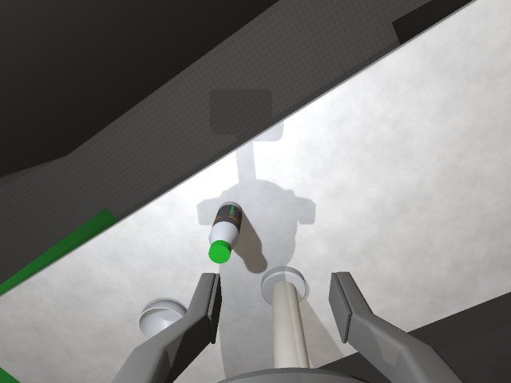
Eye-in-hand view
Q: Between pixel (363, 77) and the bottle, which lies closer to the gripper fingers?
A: The bottle.
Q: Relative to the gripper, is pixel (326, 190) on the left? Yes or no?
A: No.
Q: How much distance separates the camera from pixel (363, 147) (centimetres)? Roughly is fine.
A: About 45 cm.
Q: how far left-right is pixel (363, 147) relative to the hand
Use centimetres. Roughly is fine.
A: Right 17 cm.
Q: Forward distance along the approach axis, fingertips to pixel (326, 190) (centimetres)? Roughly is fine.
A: About 33 cm.
